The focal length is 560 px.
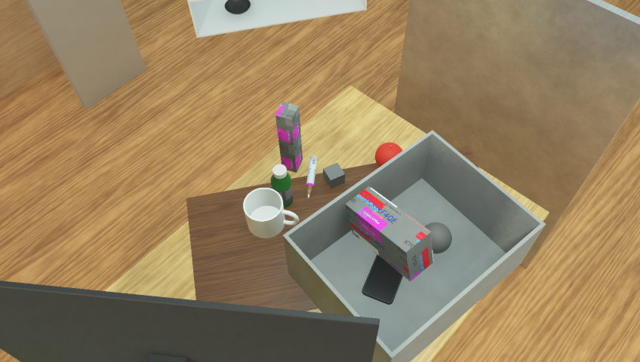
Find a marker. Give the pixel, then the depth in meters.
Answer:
(311, 174), 1.328 meters

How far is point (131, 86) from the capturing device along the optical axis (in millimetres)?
2474

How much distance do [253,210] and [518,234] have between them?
1.882ft

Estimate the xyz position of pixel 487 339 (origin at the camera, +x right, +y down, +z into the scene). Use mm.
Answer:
(539, 512, 1816)

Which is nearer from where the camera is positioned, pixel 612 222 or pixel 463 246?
pixel 463 246

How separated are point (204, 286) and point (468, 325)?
1.011 metres

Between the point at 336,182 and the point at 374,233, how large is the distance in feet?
0.824

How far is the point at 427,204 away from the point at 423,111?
0.569 metres

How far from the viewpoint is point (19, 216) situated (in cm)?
210.7

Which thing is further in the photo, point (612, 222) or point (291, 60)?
point (291, 60)

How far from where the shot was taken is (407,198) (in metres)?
1.303

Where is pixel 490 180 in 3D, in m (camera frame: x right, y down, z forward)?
(0.341, -0.001, 1.127)

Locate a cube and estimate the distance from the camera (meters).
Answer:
(333, 176), 1.300 meters

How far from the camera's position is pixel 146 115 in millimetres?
2377

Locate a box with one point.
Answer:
(289, 136)

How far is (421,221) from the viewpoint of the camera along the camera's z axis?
1269mm

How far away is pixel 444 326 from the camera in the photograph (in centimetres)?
108.5

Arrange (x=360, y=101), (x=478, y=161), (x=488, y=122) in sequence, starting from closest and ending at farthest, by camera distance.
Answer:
(x=360, y=101)
(x=488, y=122)
(x=478, y=161)

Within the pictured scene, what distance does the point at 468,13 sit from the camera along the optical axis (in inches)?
55.57

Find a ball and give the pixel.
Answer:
(439, 237)

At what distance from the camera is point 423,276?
1193mm
